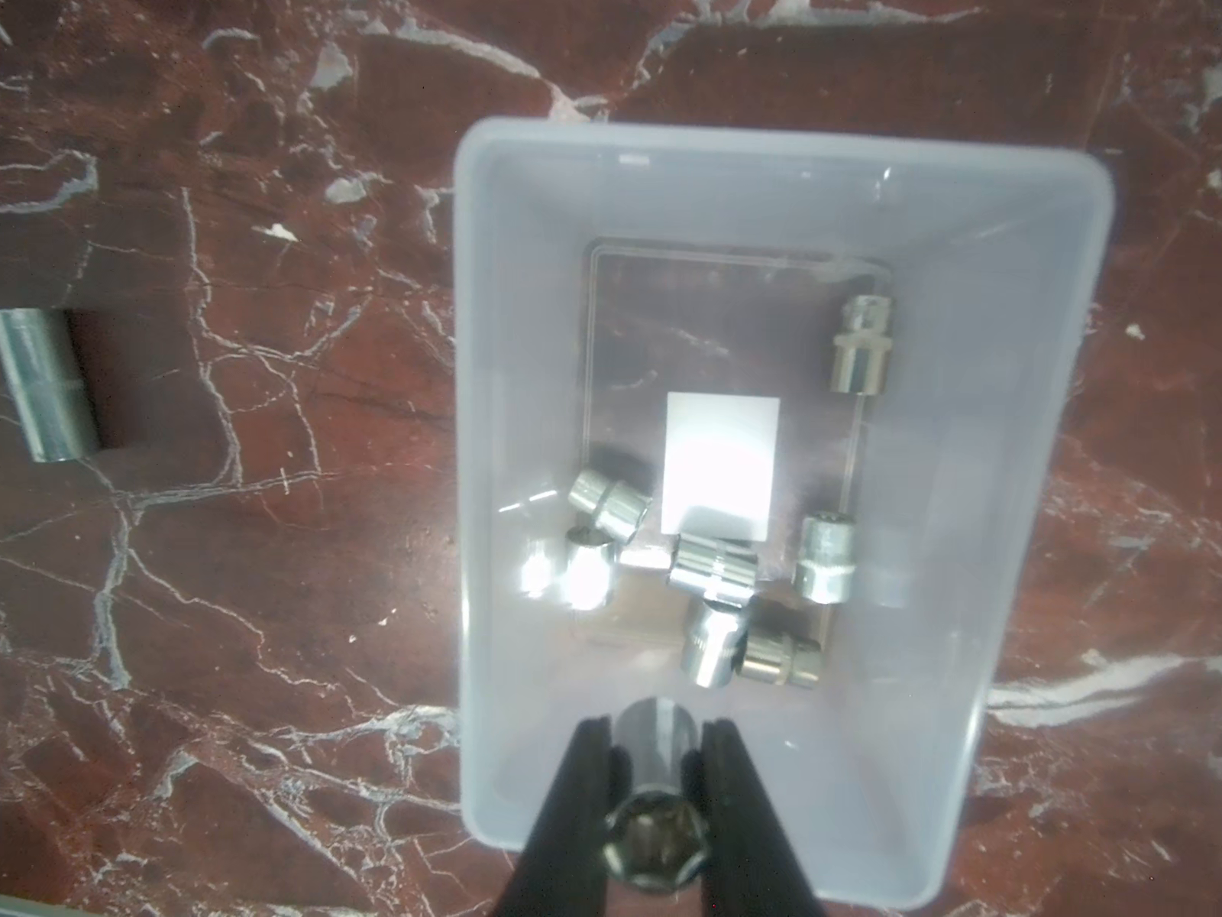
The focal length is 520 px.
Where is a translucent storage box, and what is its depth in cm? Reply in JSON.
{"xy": [666, 256], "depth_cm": 15.7}
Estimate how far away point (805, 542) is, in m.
0.16
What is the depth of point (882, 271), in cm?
15.3
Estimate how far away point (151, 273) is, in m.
0.17
